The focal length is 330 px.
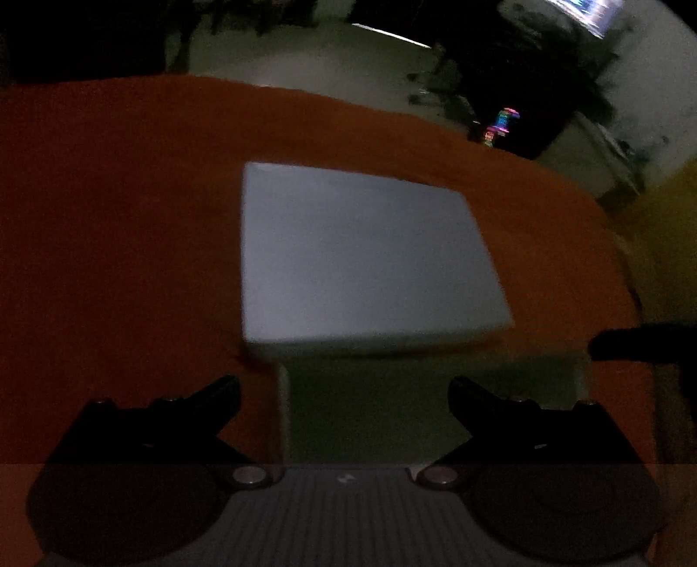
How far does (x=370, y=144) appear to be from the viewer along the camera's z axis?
0.524 m

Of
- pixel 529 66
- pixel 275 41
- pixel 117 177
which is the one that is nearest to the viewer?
pixel 117 177

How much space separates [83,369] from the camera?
246mm

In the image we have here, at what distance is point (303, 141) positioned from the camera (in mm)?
478

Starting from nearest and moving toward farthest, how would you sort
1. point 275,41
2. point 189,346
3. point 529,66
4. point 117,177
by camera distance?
1. point 189,346
2. point 117,177
3. point 529,66
4. point 275,41

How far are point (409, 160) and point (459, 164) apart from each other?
4.84 inches

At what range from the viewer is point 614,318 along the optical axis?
1.894 feet

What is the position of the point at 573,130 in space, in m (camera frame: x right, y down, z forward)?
(0.867, -0.647, 0.920)

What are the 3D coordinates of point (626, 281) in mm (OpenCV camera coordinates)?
(793, -46, 683)

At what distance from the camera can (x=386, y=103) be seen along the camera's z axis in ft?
4.811

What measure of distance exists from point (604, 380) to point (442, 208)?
1.545 feet

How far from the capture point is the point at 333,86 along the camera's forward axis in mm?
1422

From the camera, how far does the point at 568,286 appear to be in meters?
0.548

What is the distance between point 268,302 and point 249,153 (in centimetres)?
25.2

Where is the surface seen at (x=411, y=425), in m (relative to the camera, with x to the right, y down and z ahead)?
(0.066, 0.140, 0.333)

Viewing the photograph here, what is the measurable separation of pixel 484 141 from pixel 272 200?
1266mm

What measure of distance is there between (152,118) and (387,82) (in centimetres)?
163.1

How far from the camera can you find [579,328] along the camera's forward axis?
508mm

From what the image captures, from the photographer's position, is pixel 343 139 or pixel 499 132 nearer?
pixel 343 139

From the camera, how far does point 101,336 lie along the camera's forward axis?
267 millimetres

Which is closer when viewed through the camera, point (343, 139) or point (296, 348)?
point (296, 348)

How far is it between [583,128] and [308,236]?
47.37 inches
